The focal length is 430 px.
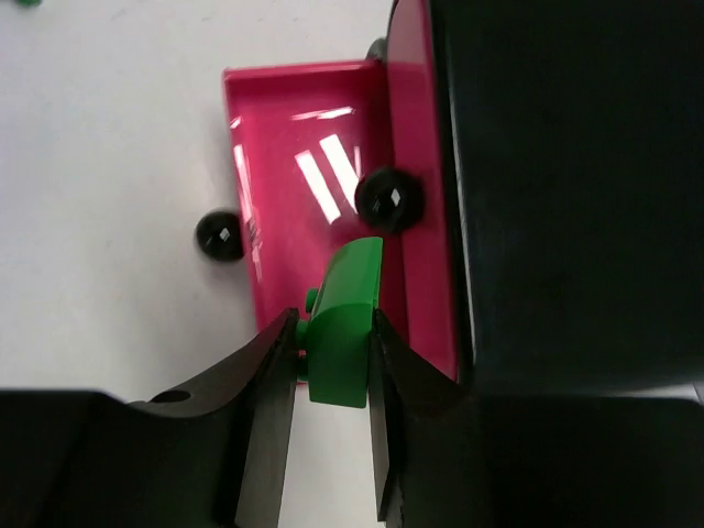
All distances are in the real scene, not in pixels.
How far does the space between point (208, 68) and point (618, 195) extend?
0.286 metres

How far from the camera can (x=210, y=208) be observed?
0.317 m

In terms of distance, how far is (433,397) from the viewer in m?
0.076

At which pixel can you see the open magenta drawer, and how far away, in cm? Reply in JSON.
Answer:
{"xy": [276, 143], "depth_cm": 25.2}

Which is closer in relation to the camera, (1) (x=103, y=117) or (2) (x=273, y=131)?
(2) (x=273, y=131)

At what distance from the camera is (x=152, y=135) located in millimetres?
310

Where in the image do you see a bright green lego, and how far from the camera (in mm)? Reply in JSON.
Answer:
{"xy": [343, 318], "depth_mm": 130}

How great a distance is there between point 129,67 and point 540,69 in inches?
11.11

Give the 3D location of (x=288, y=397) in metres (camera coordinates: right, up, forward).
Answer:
(-0.017, -0.034, 0.115)

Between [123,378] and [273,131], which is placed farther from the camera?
[123,378]

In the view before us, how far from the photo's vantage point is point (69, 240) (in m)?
0.298

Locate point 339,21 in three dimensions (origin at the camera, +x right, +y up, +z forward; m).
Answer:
(-0.010, 0.197, 0.338)

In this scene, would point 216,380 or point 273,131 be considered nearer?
point 216,380

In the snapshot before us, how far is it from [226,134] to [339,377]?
0.246 metres

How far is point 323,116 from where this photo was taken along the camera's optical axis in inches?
10.02

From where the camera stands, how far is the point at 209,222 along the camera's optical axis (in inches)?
8.95

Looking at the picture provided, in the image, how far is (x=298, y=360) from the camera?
0.133m

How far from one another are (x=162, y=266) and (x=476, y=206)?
23.8cm

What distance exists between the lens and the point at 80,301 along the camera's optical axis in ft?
0.980
